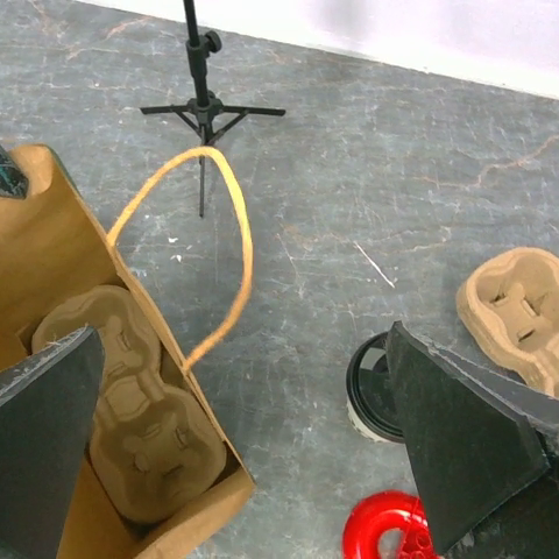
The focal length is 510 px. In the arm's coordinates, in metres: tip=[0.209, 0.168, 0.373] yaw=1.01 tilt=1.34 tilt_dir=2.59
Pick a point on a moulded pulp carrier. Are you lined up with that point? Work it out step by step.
Moulded pulp carrier: pixel (129, 409)
Going straight down, the gripper lands at: (265, 467)
Gap right in the picture ≈ -0.117 m
Gap up in the picture ≈ 0.042 m
Picture right, in the arm's axes = (cos(yaw), sin(yaw)) = (cos(1.01), sin(1.01)) = (0.532, 0.847)
Picture up, in the arm's axes = (-sin(yaw), cos(yaw)) = (-0.847, 0.532)
Move = gap right × picture right + gap up × picture up = -0.117 × (0.532, 0.847) + 0.042 × (-0.847, 0.532) = (-0.098, -0.077) m
Target = tip + move = (0.209, 0.168) + (-0.098, -0.077) = (0.111, 0.091) m
Length of the move = √((-0.098)² + (-0.077)²) = 0.125 m
Lined up (within 0.02 m)? 0.125 ≥ 0.02, so no
